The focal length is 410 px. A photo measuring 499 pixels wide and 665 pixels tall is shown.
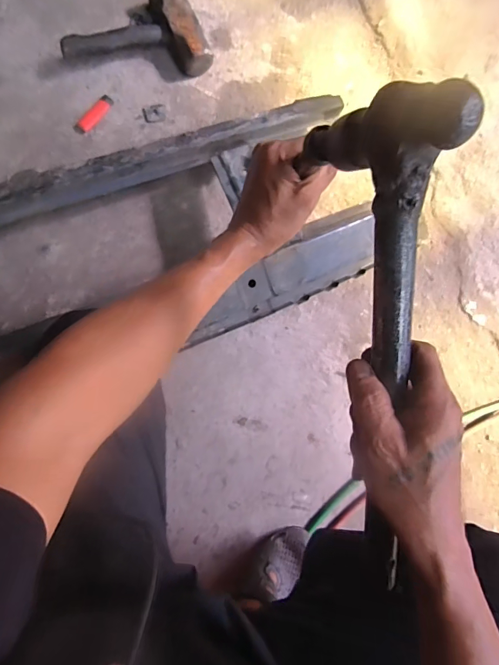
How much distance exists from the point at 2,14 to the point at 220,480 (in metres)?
0.938

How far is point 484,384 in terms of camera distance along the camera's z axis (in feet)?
2.730

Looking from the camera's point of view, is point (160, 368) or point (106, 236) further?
point (106, 236)

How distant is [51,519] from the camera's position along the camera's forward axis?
26.7 centimetres

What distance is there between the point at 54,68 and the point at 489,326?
0.971 meters

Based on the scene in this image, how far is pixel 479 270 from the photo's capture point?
2.755 ft

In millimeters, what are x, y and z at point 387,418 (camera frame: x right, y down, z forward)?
(89, 56, 266)

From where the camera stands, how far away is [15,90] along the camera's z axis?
29.25 inches

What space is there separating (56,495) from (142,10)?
0.899 metres

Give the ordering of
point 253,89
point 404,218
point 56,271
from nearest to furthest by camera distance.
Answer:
point 404,218 → point 56,271 → point 253,89

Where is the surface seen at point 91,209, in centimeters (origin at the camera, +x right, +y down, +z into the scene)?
(-28.8, -22.4, 74.8)

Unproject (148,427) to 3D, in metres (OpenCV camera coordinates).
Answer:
(-0.122, 0.116, 0.499)

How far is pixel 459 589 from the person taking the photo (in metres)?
0.256

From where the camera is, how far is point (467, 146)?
2.732 feet

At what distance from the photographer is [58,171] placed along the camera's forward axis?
2.167ft

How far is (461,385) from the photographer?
828 mm

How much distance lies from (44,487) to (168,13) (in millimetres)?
827

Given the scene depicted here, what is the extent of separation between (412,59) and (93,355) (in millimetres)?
932

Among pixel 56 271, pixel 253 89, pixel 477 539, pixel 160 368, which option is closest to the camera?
pixel 160 368

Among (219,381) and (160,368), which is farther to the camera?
(219,381)

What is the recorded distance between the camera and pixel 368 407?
270mm

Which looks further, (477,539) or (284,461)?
(284,461)

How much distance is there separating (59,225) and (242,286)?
358mm
